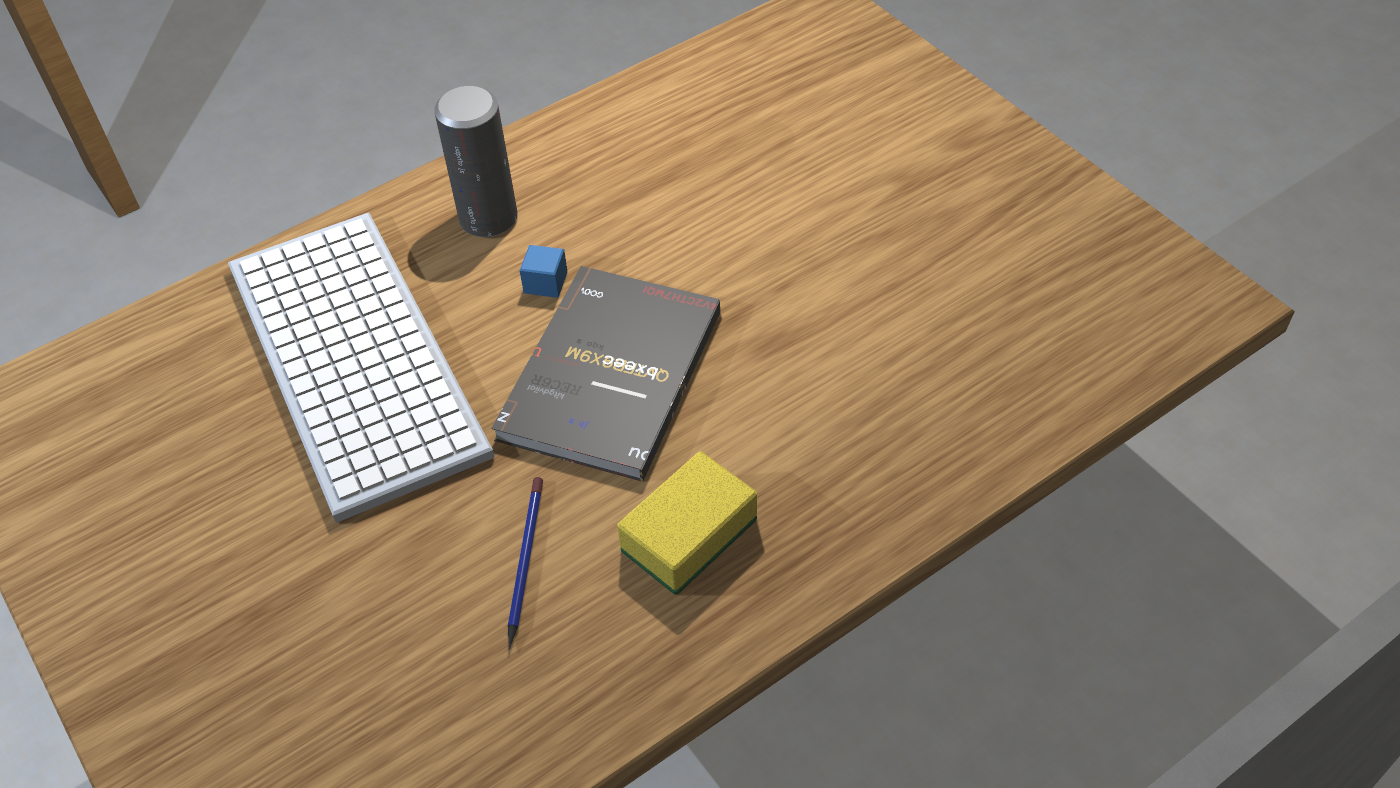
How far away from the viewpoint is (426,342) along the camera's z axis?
1.16m

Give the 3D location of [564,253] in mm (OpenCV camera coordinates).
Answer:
(-116, -121, 1204)

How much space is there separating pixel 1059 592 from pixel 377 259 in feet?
3.34

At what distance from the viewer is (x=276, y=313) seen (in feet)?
3.88

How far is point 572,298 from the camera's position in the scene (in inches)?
46.55

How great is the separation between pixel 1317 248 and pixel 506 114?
134.3cm

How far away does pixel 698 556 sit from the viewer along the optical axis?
1.01 m

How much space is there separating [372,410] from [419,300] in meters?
0.14

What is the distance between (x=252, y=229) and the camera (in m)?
2.27

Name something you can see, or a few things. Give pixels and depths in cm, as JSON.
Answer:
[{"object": "pen", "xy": [524, 559], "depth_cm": 103.3}, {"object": "book", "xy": [608, 373], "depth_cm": 113.0}]

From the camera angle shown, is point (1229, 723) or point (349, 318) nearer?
point (1229, 723)

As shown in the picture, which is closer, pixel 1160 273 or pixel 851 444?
pixel 851 444

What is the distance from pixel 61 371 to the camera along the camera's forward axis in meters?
1.17

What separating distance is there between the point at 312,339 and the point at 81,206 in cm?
137.3

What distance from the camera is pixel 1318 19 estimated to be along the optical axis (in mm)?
2526

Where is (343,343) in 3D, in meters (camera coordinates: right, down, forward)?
(-0.295, -0.042, 1.158)

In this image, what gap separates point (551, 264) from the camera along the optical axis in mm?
1188

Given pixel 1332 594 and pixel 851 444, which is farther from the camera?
pixel 1332 594
